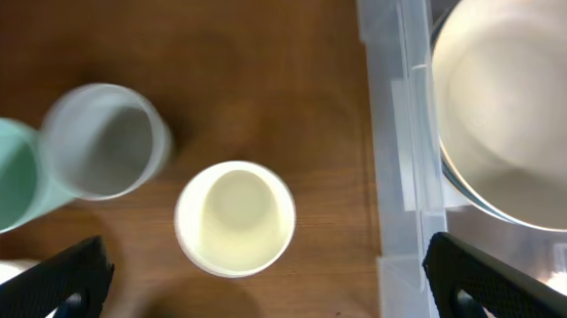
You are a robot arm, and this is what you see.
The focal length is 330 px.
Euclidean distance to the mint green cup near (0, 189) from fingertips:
26.5 cm.
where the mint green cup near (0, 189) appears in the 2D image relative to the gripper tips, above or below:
Above.
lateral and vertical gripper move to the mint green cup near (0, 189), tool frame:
Left: 21.1 cm, down: 7.9 cm.
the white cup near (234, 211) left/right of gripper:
Left.
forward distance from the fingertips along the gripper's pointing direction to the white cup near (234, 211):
17.3 cm.
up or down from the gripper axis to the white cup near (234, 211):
Down.
